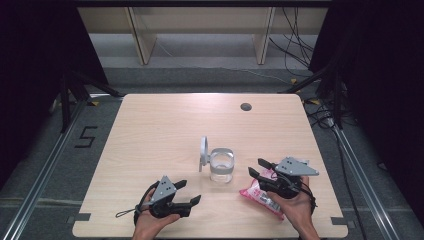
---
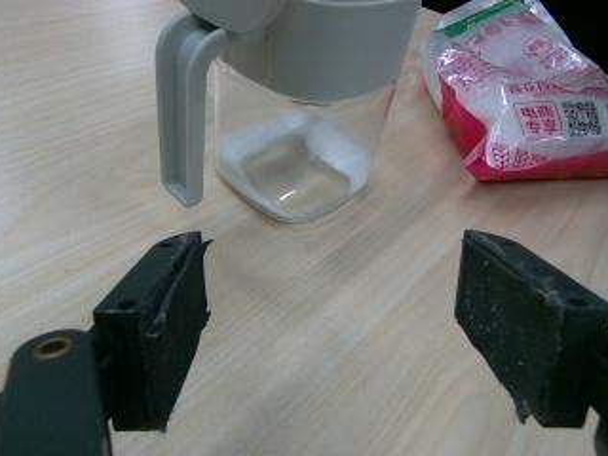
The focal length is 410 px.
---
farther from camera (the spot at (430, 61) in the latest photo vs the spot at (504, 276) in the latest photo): The spot at (430, 61) in the latest photo
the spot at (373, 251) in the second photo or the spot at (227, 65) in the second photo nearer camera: The spot at (227, 65) in the second photo
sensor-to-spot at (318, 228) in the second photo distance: 204 mm
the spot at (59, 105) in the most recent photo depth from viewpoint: 253 mm
